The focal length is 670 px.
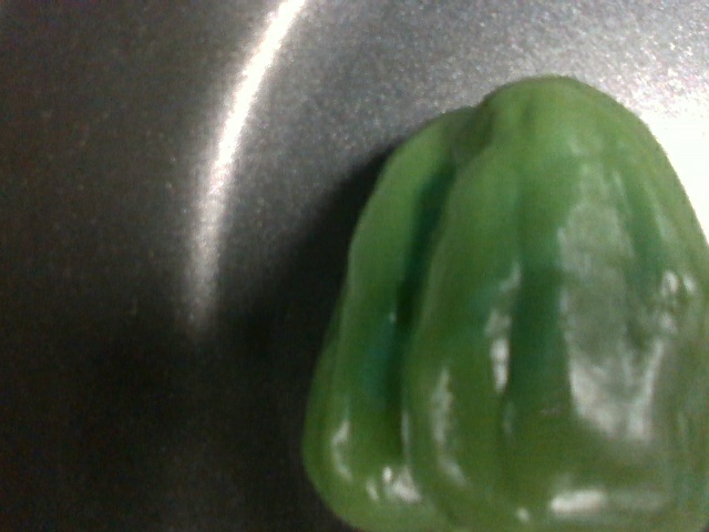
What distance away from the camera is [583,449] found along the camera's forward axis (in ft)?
0.211

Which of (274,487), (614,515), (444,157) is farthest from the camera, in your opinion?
(274,487)

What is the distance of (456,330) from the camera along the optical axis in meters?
0.068

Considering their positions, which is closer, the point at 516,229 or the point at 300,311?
the point at 516,229

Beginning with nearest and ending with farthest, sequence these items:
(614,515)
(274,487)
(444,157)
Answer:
(614,515) < (444,157) < (274,487)

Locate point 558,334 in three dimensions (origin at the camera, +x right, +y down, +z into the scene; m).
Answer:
(0.020, 0.007, 0.066)

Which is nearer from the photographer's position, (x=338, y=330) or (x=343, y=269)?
(x=338, y=330)

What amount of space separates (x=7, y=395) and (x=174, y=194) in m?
0.036

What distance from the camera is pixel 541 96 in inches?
3.12

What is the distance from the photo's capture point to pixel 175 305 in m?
0.104

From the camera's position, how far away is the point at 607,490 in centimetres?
6.5

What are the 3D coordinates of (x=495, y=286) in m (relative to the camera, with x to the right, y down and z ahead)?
(0.014, 0.002, 0.068)

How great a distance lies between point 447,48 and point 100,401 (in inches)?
2.93

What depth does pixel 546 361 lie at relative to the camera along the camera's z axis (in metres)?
0.065

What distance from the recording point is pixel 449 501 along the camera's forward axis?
0.068 metres

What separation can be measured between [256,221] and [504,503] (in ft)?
0.197

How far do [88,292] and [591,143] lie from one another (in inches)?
2.66

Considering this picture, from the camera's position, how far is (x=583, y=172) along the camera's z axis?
0.238 ft

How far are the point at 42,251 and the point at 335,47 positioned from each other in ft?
0.175

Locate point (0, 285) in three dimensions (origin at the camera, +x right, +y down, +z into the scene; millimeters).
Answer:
(-43, 2, 82)

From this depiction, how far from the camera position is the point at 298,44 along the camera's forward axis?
0.107 m

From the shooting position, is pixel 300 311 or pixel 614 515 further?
pixel 300 311

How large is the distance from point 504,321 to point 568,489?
0.055 feet
